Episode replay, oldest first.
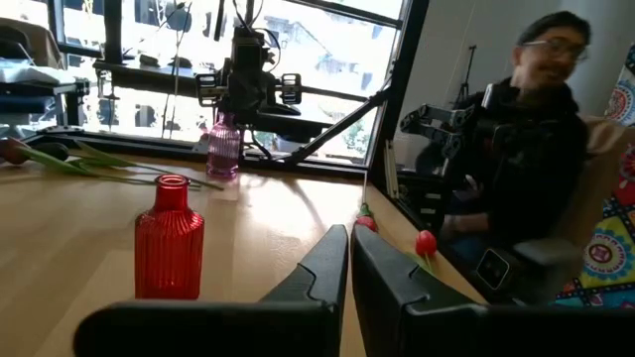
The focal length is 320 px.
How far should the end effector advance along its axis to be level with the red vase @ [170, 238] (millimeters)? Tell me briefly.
Around 151 mm to go.
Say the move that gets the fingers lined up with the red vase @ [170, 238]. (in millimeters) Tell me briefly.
About 143 mm left and 88 mm down.
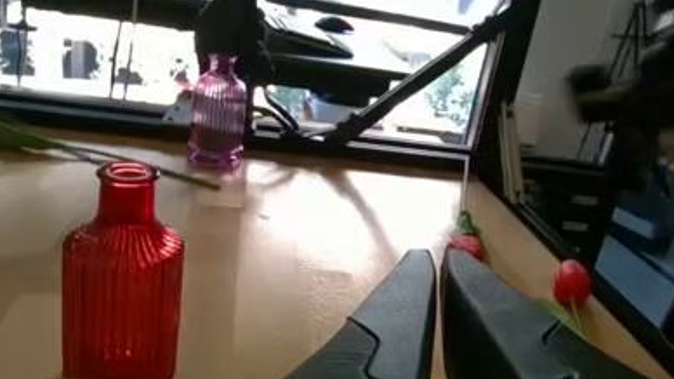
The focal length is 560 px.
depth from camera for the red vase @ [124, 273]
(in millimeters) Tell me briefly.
About 283 mm.
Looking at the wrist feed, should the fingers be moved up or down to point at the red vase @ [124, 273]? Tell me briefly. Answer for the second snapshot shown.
Go down to aim at the red vase @ [124, 273].
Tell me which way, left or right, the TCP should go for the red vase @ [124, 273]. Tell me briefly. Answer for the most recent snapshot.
left
